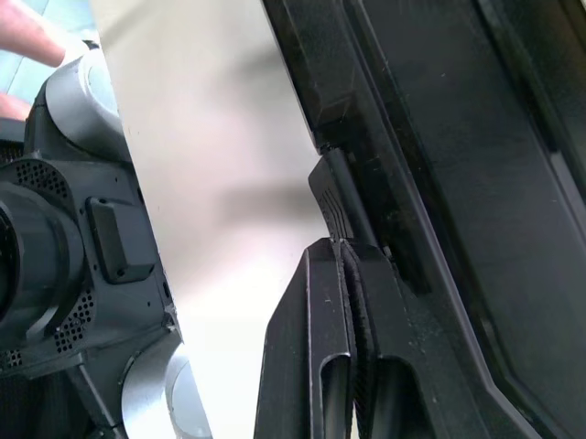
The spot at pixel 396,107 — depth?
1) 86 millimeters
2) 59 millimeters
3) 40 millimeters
1)
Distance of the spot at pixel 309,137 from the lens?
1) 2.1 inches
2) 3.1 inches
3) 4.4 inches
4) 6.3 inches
3)
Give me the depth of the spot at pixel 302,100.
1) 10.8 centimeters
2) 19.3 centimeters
1)
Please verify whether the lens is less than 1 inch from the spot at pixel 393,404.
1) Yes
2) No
2)
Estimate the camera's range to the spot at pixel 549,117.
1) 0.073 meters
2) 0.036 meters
1)
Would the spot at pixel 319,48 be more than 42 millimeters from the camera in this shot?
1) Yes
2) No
1)
